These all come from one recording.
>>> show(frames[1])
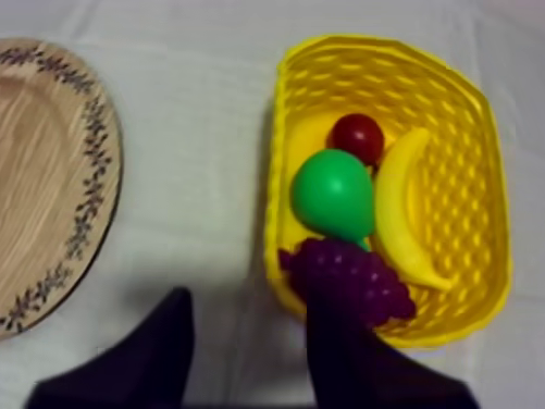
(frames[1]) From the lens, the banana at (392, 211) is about 12.9 inches away.
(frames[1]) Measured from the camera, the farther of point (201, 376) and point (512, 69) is point (512, 69).
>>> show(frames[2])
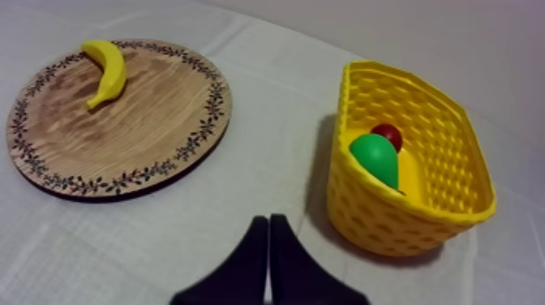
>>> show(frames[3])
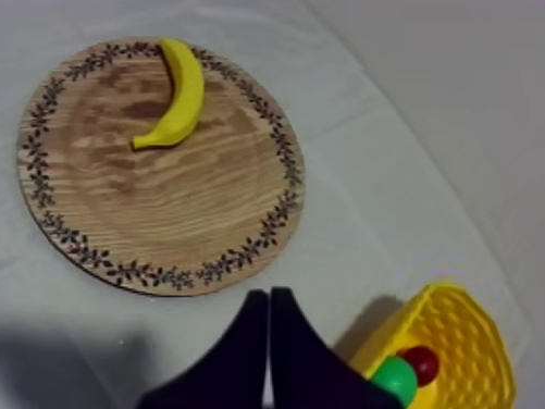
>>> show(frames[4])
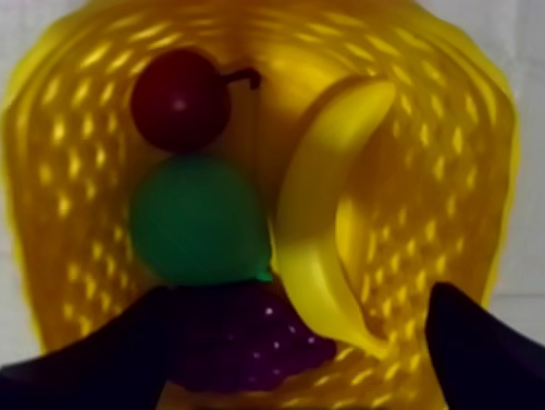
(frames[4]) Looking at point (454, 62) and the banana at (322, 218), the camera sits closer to point (454, 62).
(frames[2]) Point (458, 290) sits 11.6 inches from the camera.
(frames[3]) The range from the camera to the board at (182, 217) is 15.5 inches.
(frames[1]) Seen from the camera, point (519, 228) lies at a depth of 15.2 inches.
